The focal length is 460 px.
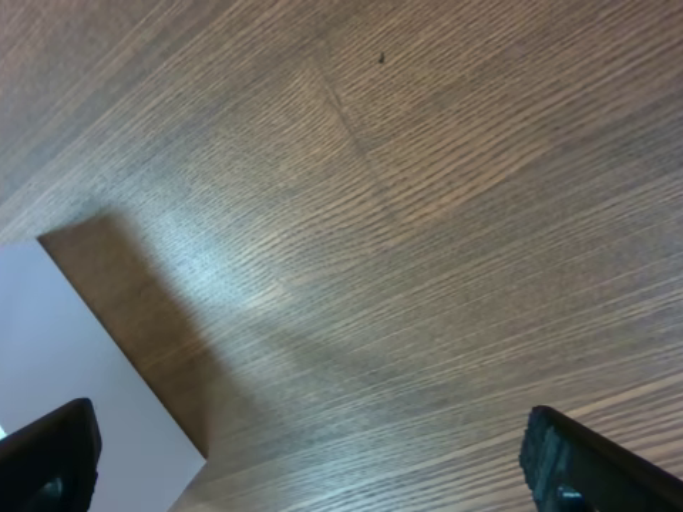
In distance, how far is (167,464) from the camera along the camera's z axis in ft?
0.917

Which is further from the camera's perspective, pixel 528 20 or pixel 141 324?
pixel 141 324

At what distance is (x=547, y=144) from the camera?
0.706 ft

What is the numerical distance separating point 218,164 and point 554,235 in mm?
177

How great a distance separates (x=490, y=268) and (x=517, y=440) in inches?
3.77

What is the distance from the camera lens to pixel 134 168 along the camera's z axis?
0.880 ft

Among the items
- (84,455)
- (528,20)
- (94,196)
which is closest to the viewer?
(84,455)

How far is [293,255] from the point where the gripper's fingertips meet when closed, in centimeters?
16.7

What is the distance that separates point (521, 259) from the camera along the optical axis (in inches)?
9.01

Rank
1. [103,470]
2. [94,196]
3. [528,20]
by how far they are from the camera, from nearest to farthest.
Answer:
[528,20] → [103,470] → [94,196]

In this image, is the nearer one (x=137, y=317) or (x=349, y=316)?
(x=349, y=316)

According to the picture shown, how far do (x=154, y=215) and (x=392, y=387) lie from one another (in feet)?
0.564

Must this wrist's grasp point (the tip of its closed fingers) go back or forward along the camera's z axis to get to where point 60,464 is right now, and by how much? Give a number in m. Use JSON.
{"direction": "back", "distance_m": 0.018}

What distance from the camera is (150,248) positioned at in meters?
0.278

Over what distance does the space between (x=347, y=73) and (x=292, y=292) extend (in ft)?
0.394

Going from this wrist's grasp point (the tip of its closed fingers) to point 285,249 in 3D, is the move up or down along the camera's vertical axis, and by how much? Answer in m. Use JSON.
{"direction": "up", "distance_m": 0.038}

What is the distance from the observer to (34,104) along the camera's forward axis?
275mm

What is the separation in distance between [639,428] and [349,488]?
161 mm

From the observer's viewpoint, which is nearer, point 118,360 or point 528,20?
point 528,20

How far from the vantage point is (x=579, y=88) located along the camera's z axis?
0.679ft

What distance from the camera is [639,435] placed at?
0.769 ft

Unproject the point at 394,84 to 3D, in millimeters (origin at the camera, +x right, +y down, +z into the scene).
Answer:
(26, -83, 225)

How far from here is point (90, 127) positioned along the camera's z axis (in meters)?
0.270

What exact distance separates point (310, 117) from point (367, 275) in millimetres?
88

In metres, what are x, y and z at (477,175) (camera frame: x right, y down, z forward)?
(0.065, -0.039, 0.225)

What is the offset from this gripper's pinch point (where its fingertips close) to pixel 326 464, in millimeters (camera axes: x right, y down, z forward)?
(-4, 93, 187)

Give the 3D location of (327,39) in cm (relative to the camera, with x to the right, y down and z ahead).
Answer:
(-0.7, -10.7, 22.7)
